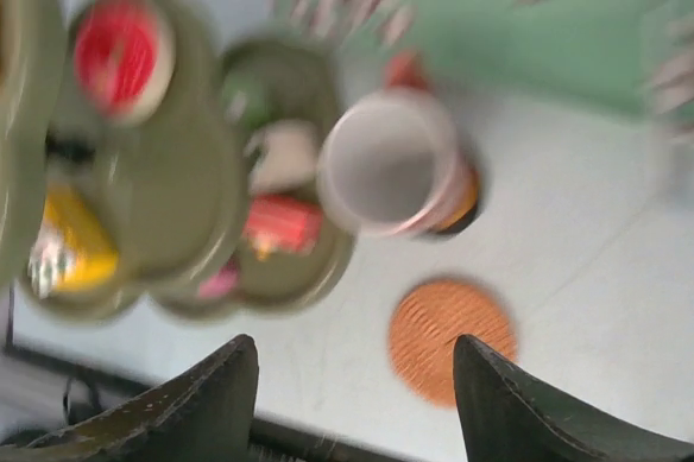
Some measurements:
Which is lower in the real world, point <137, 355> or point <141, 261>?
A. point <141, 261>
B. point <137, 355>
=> B
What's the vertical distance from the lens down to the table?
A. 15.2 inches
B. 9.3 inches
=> A
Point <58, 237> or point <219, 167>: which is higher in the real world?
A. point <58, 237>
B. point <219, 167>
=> A
